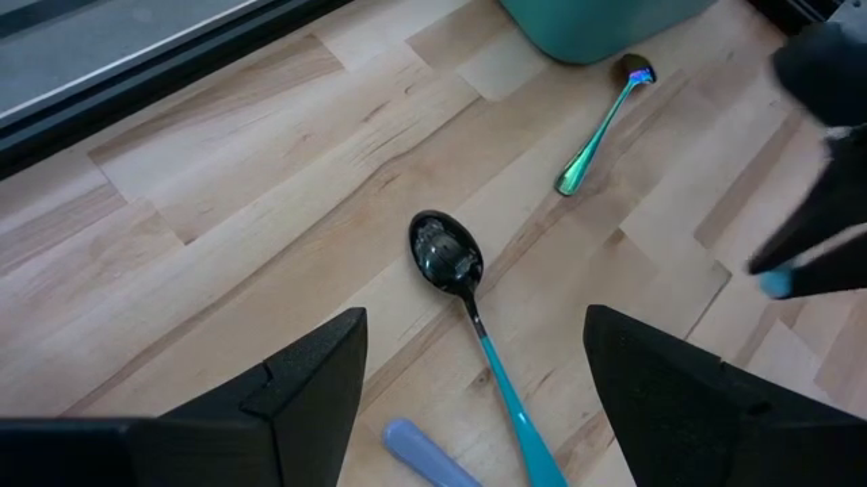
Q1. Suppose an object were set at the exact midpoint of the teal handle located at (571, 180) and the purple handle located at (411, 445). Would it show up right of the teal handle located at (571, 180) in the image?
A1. no

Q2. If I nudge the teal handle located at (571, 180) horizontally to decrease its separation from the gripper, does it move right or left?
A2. left

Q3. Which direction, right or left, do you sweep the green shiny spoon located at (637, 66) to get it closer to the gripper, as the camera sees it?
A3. left

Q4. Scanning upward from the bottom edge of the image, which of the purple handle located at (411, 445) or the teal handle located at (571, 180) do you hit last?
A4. the teal handle

